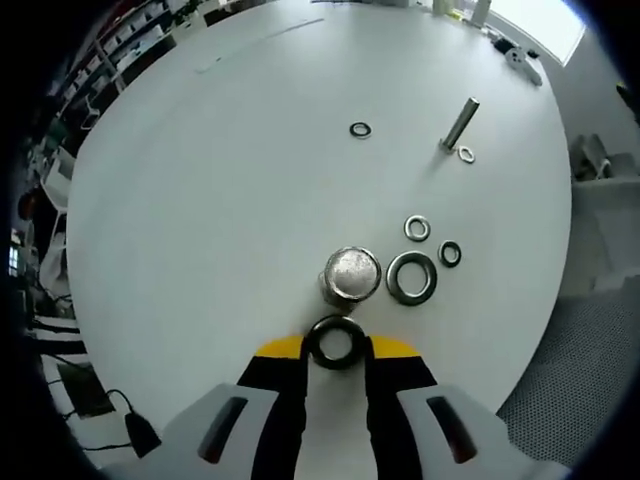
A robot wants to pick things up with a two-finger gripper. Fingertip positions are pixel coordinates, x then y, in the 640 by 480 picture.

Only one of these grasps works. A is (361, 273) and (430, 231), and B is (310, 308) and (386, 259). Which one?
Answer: B

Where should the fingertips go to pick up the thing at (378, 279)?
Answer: [[304, 283], [391, 280]]

